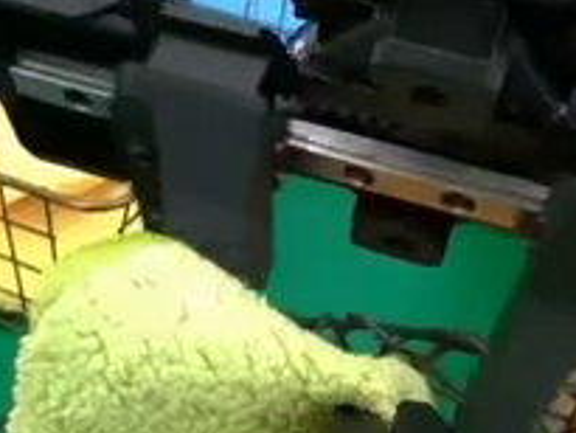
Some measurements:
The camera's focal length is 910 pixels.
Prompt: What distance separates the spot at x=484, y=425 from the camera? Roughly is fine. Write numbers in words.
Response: one hundred sixty-six millimetres

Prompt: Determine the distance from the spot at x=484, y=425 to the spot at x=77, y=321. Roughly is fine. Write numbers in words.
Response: eighty-seven millimetres

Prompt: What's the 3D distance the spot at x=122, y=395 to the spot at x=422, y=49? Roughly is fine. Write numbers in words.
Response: eighty-five millimetres

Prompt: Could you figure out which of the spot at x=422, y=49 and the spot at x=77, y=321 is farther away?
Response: the spot at x=422, y=49

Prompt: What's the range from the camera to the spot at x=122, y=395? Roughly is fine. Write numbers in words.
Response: one hundred nine millimetres

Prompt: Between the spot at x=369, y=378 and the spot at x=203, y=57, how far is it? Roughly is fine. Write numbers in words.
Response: eighty-four millimetres

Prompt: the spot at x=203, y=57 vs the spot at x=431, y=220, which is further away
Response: the spot at x=431, y=220

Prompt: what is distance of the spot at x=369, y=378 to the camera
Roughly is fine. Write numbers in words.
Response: one hundred four millimetres

